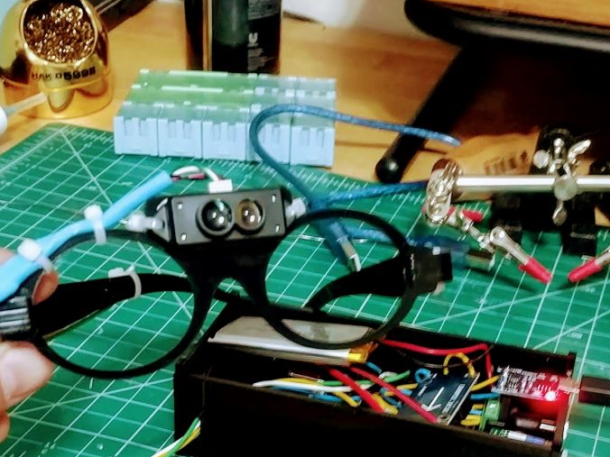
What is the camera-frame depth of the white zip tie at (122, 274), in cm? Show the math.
Opposite edges: (109, 270), (141, 295)
Actual span across the view ≈ 2.4 cm
Span in the image = √((141 - 109)² + (295 - 270)²) = 41 px
Focal length ≈ 890 px
Distance = focal length · actual span / span in the image = 890 · 2.4 / 41 = 52.1 cm
